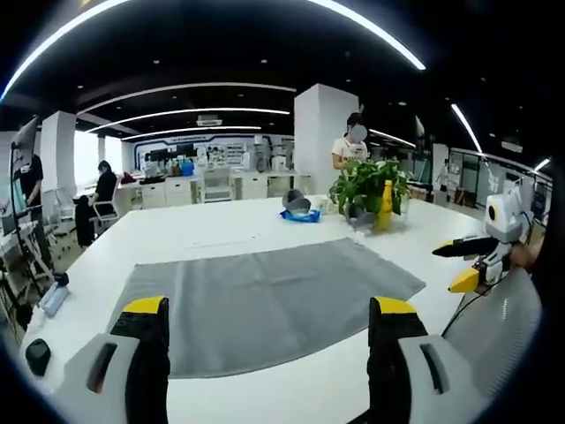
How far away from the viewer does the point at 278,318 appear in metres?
0.29

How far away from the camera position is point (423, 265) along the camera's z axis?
0.42 metres

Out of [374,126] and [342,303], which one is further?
[374,126]

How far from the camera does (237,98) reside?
13.076ft

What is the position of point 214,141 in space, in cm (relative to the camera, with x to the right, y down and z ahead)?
(-187.1, -224.6, 525.5)

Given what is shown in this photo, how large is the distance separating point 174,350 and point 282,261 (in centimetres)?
34.8

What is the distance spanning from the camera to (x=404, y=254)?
49.1 cm

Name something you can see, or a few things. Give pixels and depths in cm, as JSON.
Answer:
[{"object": "grey towel", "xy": [265, 296], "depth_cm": 35.3}, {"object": "white table", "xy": [229, 230], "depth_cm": 70.6}, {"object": "yellow bottle", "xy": [386, 210], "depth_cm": 66.5}, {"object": "potted plant", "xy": [366, 187], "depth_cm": 71.4}]

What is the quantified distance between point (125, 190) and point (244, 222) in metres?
2.64

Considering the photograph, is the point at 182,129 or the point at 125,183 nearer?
the point at 125,183

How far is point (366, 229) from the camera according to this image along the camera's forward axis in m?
0.68

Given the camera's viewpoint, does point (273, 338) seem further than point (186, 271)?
No

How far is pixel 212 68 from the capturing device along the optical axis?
95.07 inches

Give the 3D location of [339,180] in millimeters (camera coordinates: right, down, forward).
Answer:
(316, -168, 877)

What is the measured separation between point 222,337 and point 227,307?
74mm

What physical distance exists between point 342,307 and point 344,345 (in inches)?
3.57

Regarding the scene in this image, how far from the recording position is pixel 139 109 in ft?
10.62

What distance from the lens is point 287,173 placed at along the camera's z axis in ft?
10.87
